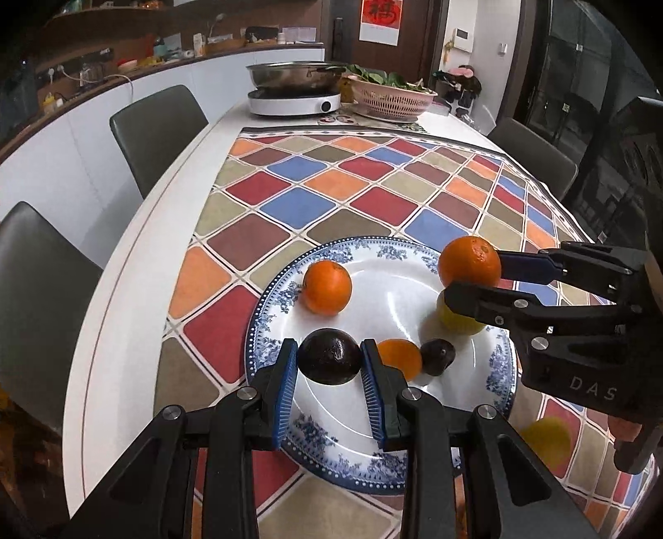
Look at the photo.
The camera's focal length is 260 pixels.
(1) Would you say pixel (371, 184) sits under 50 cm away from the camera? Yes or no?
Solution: yes
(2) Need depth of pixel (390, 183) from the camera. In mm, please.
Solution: 344 mm
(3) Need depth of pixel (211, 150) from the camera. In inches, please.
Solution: 16.2 in
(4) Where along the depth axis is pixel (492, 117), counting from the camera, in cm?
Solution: 130.1 cm
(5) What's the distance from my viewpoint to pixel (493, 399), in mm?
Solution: 150 mm
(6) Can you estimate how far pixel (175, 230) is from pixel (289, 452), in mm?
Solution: 266 mm
